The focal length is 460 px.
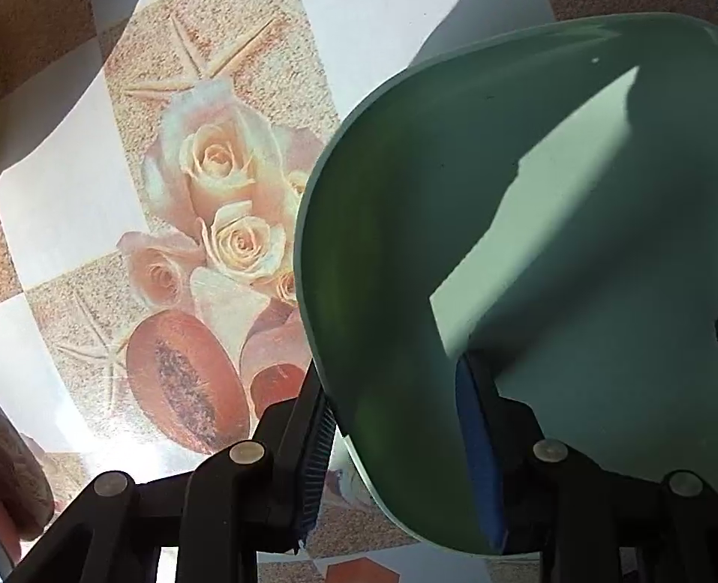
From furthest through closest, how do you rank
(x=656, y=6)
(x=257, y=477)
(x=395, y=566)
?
(x=395, y=566), (x=656, y=6), (x=257, y=477)

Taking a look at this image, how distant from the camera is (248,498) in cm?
8.0

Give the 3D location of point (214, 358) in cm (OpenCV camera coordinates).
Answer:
(-5.4, 2.6, 16.7)

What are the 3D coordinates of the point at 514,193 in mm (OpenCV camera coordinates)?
(46, -29, 130)

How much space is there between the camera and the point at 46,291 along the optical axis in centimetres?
16.7

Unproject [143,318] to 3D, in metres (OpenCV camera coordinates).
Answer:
(-0.083, 0.012, 0.165)

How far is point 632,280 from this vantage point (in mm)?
133

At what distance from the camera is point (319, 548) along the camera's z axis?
200 millimetres

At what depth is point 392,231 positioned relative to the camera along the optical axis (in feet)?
0.432

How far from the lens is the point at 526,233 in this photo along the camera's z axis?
134 mm

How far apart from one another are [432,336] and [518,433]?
2.22 inches

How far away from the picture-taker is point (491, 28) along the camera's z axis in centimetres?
12.2

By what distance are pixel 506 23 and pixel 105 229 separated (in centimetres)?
15.7

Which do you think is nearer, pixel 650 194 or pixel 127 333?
pixel 650 194

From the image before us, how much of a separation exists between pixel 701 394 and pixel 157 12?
23.4cm

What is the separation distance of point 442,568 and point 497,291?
0.495ft

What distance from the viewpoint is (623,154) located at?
11.9cm

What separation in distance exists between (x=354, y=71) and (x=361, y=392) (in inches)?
3.79

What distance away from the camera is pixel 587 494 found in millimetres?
69

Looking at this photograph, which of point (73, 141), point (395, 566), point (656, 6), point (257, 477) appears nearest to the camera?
point (257, 477)

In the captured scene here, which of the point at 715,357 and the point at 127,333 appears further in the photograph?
the point at 127,333

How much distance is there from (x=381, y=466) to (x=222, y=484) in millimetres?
66

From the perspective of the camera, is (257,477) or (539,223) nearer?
(257,477)
